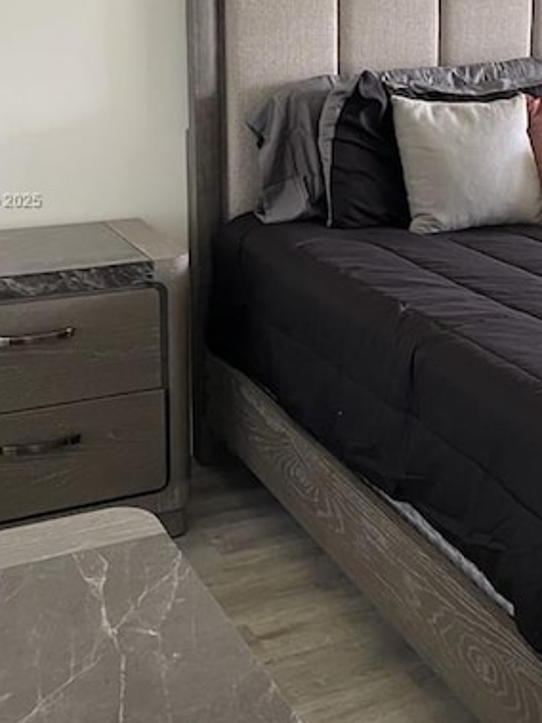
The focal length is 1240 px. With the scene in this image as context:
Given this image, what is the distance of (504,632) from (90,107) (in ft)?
5.40

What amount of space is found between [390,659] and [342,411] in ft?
1.52

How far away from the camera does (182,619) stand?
54.5 inches

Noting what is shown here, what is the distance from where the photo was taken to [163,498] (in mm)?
2820

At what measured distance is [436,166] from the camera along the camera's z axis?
283 cm

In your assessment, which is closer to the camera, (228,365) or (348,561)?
(348,561)

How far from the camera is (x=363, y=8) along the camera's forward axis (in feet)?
10.0

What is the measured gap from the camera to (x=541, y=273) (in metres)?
2.52

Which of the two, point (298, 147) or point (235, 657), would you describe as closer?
point (235, 657)

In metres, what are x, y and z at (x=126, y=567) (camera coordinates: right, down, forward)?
(-0.16, 0.23, 1.50)

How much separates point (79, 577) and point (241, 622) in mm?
1077

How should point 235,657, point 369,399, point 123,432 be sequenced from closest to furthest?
point 235,657 < point 369,399 < point 123,432

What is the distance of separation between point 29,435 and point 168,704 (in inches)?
58.5

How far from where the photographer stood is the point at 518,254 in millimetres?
2658

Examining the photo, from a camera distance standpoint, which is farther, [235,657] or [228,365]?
[228,365]

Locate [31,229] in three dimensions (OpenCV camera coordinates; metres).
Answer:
(-0.55, -0.31, 2.94)

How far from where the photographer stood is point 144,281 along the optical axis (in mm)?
2654

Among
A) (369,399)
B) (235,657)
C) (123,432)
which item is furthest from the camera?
(123,432)

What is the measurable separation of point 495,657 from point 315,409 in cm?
71

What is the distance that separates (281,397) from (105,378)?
37 cm

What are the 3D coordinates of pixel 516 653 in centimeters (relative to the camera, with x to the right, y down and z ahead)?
(37, 43, 188)

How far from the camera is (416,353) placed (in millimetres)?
2152

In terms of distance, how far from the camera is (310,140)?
2.93 m
